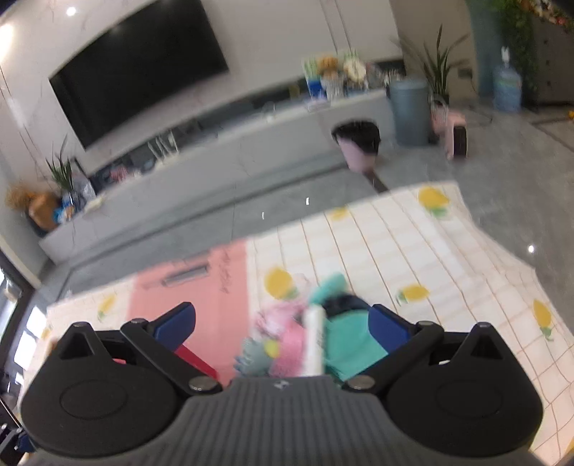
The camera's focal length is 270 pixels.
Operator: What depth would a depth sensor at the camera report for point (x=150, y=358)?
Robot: 0.2 feet.
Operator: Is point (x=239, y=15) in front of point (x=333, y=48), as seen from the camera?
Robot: Yes.
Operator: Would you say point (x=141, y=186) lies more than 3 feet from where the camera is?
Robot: Yes.
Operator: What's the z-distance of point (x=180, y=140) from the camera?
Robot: 5.3 feet.
